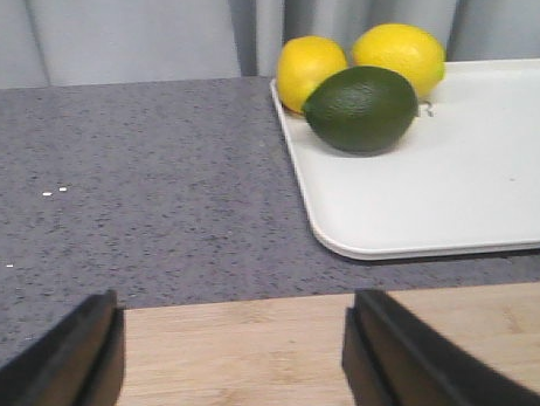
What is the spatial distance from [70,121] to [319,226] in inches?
10.37

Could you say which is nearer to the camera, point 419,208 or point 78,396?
point 78,396

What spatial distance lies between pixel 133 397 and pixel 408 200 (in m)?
0.240

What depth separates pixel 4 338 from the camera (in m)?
0.309

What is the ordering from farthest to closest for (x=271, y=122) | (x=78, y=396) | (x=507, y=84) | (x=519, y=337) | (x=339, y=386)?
1. (x=507, y=84)
2. (x=271, y=122)
3. (x=519, y=337)
4. (x=339, y=386)
5. (x=78, y=396)

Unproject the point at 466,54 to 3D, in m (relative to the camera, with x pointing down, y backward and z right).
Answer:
(-0.165, -0.653, 0.218)

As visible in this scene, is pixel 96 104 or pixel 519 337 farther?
pixel 96 104

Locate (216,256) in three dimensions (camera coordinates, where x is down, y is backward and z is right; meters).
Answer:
(0.035, -0.367, -0.034)

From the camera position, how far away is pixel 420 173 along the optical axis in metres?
0.446

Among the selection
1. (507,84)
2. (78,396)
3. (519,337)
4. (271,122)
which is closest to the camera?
(78,396)

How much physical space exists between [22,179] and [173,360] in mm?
226

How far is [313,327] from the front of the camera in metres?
0.304

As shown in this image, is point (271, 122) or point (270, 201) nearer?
point (270, 201)

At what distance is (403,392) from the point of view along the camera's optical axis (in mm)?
94

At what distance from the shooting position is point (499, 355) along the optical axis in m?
0.296

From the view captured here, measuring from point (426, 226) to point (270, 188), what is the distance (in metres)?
0.113

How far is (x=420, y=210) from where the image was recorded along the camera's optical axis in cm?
40.8

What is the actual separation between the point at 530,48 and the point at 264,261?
1.432 ft

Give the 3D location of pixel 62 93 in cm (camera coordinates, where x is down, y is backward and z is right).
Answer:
(-10.7, -54.7, -20.2)

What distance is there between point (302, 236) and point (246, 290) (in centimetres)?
6.3

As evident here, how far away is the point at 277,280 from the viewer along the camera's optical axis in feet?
1.155

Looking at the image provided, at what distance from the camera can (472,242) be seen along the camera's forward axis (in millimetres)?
364

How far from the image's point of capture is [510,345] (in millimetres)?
301
